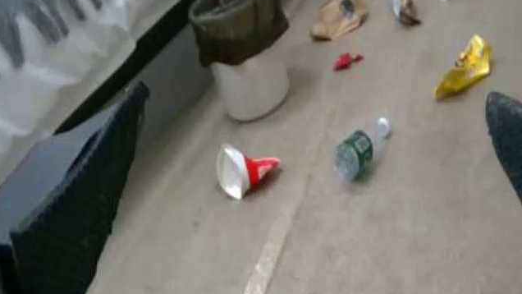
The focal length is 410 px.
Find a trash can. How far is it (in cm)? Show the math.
Location: (238, 20)
Opposite edges: (201, 63), (279, 36)
Apparent size = sqrt((279 - 201)^2 + (63 - 36)^2) = 83 px
Actual size: about 21.8 cm
Depth = focal length * actual size / apparent size = 410 * 21.8 / 83 = 107.7 cm
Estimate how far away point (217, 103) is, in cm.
131.4
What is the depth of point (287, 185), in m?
0.907
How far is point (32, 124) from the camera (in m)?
0.852
